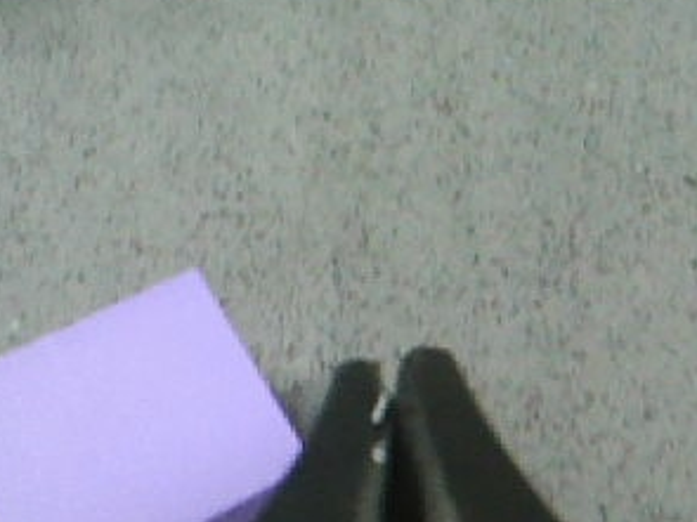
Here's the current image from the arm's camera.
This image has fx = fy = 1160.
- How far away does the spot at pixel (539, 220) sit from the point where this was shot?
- 36.1 cm from the camera.
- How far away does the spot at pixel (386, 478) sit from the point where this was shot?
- 9.4 cm from the camera.
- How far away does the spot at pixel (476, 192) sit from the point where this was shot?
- 37.0 cm from the camera.
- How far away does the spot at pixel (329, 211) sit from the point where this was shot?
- 36.8 cm from the camera.
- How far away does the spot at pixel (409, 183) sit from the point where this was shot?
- 37.4 cm from the camera.
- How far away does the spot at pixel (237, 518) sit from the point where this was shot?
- 24.5 cm from the camera.
